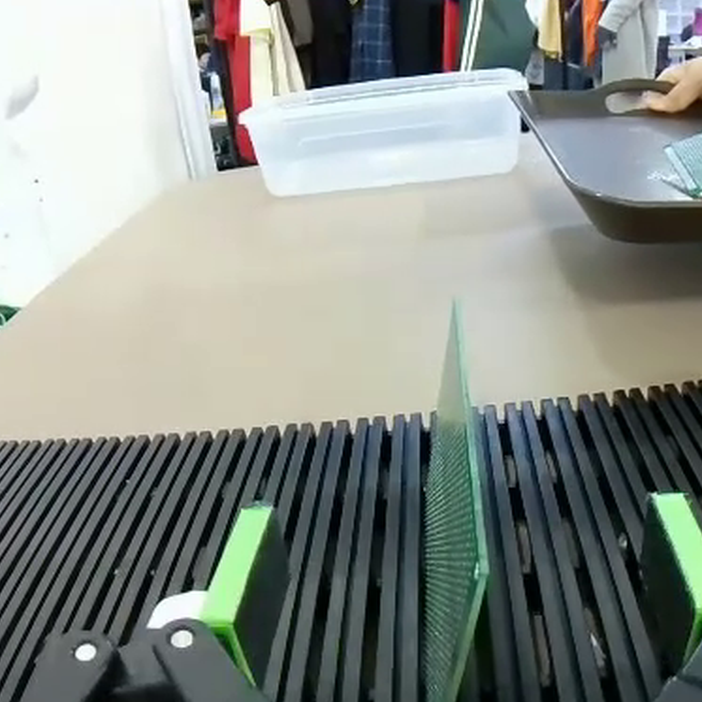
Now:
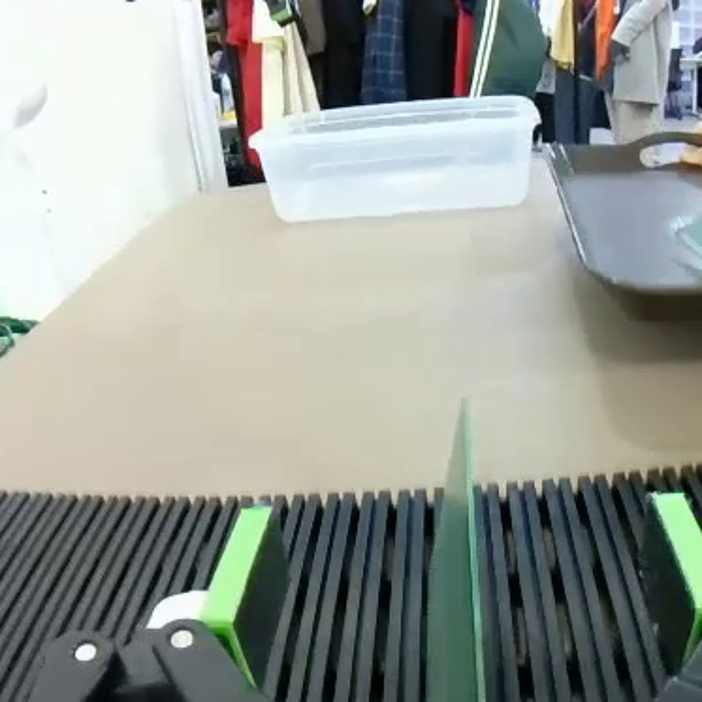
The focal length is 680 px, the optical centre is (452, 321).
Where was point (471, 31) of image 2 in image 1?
[457, 18]
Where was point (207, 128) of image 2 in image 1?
[198, 125]
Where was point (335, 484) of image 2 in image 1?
[329, 416]
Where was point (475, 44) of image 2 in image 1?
[462, 31]
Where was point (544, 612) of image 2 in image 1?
[549, 527]
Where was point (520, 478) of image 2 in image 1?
[518, 400]
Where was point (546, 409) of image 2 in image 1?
[543, 344]
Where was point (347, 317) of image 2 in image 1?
[340, 274]
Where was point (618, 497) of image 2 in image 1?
[619, 414]
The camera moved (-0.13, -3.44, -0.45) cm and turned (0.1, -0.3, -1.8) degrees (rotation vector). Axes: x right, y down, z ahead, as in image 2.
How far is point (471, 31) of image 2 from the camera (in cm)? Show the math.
Match in image 1: (457, 18)
Lens distortion: too large to triangulate
Depth by eye ≈ 177.3 cm
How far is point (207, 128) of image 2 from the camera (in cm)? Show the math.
Match in image 1: (198, 125)
Lens distortion: too large to triangulate
Depth by eye ≈ 210.3 cm
